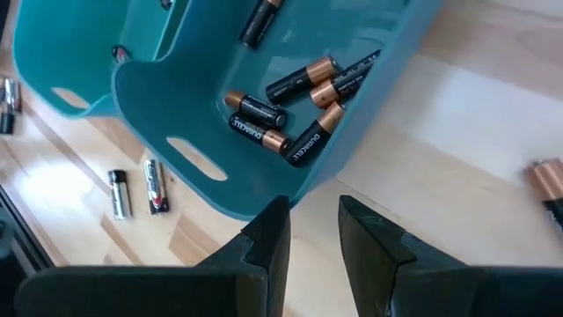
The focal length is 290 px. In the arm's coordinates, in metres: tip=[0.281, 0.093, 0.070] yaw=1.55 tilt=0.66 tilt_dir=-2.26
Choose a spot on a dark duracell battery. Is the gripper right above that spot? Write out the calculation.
Dark duracell battery: pixel (260, 111)
Where the gripper would land: (366, 194)
Error right in the image ≈ -0.067 m
Error up in the image ≈ 0.055 m
Image right, in the arm's axes = (cos(yaw), sin(yaw)) = (cos(1.55), sin(1.55)) = (0.021, 1.000)
Image up, in the arm's axes = (-sin(yaw), cos(yaw)) = (-1.000, 0.021)
Move = error right * image right + error up * image up = -0.067 * (0.021, 1.000) + 0.055 * (-1.000, 0.021) = (-0.056, -0.066) m
New position = tip + move = (0.281, 0.093) + (-0.056, -0.066) = (0.225, 0.027) m
Distance to move = sqrt((-0.056)^2 + (-0.066)^2) = 0.087 m
Lined up (within 0.02 m)? 0.087 >= 0.02, so no
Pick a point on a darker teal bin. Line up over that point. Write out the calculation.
Darker teal bin: pixel (169, 91)
Where the gripper would land: (366, 194)
Error right in the image ≈ -0.111 m
Error up in the image ≈ 0.065 m
Image right, in the arm's axes = (cos(yaw), sin(yaw)) = (cos(1.55), sin(1.55)) = (0.021, 1.000)
Image up, in the arm's axes = (-sin(yaw), cos(yaw)) = (-1.000, 0.021)
Move = error right * image right + error up * image up = -0.111 * (0.021, 1.000) + 0.065 * (-1.000, 0.021) = (-0.067, -0.110) m
New position = tip + move = (0.281, 0.093) + (-0.067, -0.110) = (0.214, -0.017) m
Distance to move = sqrt((-0.067)^2 + (-0.110)^2) = 0.129 m
Already lined up (within 0.02 m)? 0.129 >= 0.02, so no
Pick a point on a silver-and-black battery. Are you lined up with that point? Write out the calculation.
Silver-and-black battery: pixel (159, 205)
Where the gripper would land: (366, 194)
Error right in the image ≈ -0.177 m
Error up in the image ≈ -0.018 m
Image right, in the arm's axes = (cos(yaw), sin(yaw)) = (cos(1.55), sin(1.55)) = (0.021, 1.000)
Image up, in the arm's axes = (-sin(yaw), cos(yaw)) = (-1.000, 0.021)
Move = error right * image right + error up * image up = -0.177 * (0.021, 1.000) + (-0.018) * (-1.000, 0.021) = (0.014, -0.177) m
New position = tip + move = (0.281, 0.093) + (0.014, -0.177) = (0.295, -0.084) m
Distance to move = sqrt(0.014^2 + (-0.177)^2) = 0.178 m
Lined up (within 0.02 m)? 0.178 >= 0.02, so no
